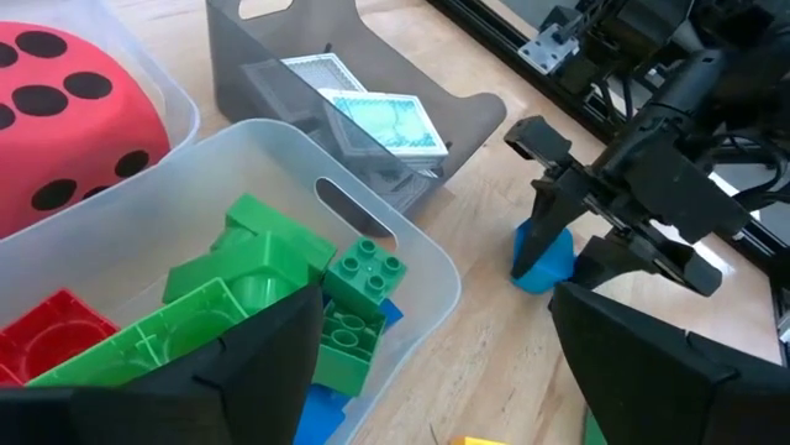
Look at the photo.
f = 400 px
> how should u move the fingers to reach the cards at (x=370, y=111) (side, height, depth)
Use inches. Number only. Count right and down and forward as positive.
[-1.3, -1.3, +8.8]
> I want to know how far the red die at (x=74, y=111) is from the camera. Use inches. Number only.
6.5
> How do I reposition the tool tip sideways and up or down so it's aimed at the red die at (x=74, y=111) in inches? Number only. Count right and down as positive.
[-5.7, -1.7]
